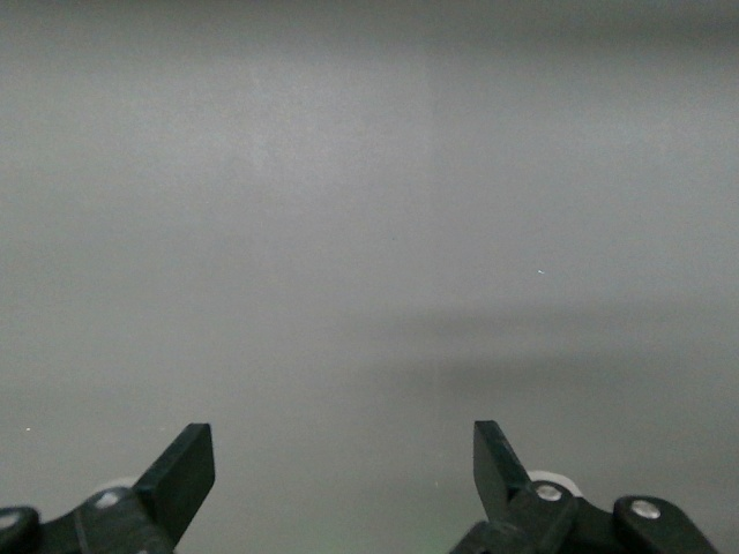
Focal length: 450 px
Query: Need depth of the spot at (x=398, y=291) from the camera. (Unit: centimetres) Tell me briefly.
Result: The scene depth at the spot at (x=398, y=291) is 57.8 cm.
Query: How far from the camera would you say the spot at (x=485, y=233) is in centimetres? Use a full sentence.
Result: From the viewpoint of this photo, the spot at (x=485, y=233) is 56.6 cm away.
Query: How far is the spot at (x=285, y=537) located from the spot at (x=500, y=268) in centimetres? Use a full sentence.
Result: The spot at (x=500, y=268) lies at a distance from the spot at (x=285, y=537) of about 48.4 cm.
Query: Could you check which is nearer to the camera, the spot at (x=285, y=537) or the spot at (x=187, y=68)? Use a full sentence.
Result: In the depth comparison of the spot at (x=285, y=537) and the spot at (x=187, y=68), the closer one is the spot at (x=187, y=68).
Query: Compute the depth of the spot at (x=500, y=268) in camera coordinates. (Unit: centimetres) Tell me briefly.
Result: The depth of the spot at (x=500, y=268) is 57.2 cm.
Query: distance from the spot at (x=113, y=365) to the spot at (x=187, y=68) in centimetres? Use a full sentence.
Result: Between the spot at (x=113, y=365) and the spot at (x=187, y=68), the distance is 39.5 cm.
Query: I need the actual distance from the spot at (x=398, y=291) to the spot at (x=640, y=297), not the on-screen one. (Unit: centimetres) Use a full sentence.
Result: The segment joining the spot at (x=398, y=291) and the spot at (x=640, y=297) has a length of 31.4 cm.
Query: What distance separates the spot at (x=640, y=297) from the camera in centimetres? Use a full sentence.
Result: Relative to the camera, the spot at (x=640, y=297) sits at a depth of 57.7 cm.
